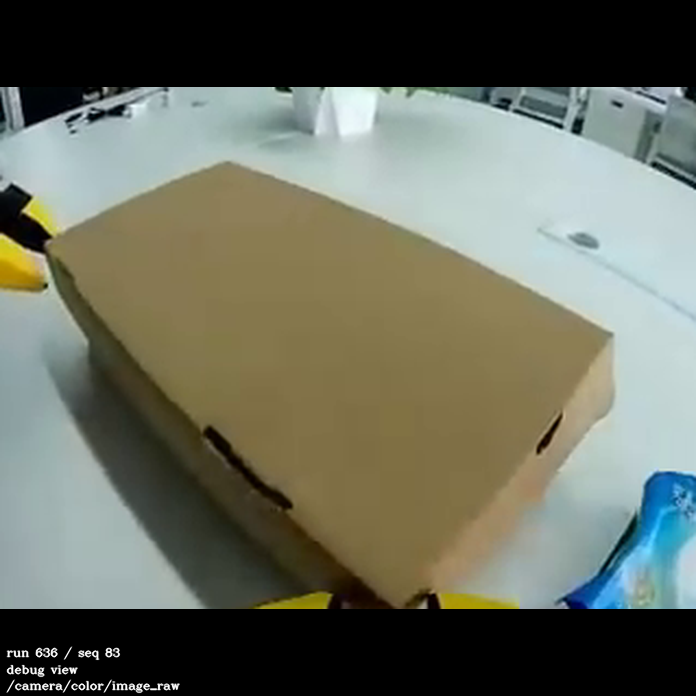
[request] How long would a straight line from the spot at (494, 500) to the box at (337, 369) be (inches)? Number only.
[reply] 2.7
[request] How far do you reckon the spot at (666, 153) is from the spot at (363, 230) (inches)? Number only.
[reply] 123.0
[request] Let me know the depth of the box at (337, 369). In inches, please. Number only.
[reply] 6.2
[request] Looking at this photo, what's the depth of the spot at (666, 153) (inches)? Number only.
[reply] 89.1
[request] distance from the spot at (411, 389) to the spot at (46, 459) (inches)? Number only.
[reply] 9.0
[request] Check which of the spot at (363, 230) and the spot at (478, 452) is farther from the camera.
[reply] spot at (363, 230)
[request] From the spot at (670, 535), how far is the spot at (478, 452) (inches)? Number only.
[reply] 5.0
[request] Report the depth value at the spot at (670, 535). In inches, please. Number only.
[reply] 6.3
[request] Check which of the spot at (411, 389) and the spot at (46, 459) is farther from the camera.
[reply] spot at (46, 459)
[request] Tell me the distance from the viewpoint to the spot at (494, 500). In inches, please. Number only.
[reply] 4.7
